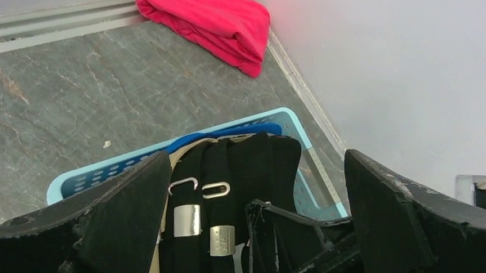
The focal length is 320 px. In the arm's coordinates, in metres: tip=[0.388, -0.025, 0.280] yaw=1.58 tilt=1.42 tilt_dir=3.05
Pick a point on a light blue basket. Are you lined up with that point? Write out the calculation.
Light blue basket: at (73, 181)
Where the gripper would land if it went straight down: (176, 207)
Offset right in the image ≈ -0.065 m
Offset up in the image ≈ 0.034 m
Image right, in the arm's axes = (cos(yaw), sin(yaw)) = (cos(1.58), sin(1.58)) = (-0.009, 1.000)
Image up, in the arm's axes = (-sin(yaw), cos(yaw)) = (-1.000, -0.009)
Move = offset right * image right + offset up * image up = -0.065 * (-0.009, 1.000) + 0.034 * (-1.000, -0.009) = (-0.033, -0.065) m
Target = tip + move = (0.388, -0.025) + (-0.033, -0.065) = (0.355, -0.090) m
Distance to move = sqrt((-0.033)^2 + (-0.065)^2) = 0.073 m
Lined up (within 0.02 m)? 0.073 >= 0.02, so no
